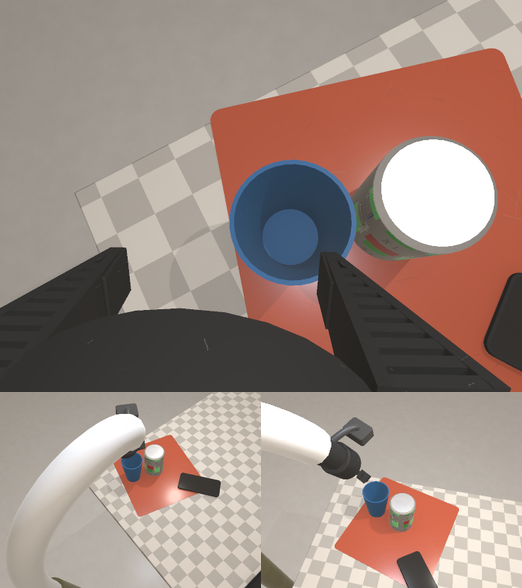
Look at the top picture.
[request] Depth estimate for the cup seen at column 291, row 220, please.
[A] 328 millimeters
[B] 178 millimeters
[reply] A
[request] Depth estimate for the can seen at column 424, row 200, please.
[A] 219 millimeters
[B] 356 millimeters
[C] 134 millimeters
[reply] A
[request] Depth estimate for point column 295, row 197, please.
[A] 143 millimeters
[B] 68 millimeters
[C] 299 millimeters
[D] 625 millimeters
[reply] C
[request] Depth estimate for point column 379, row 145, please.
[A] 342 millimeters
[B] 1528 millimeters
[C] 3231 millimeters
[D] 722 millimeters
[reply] A
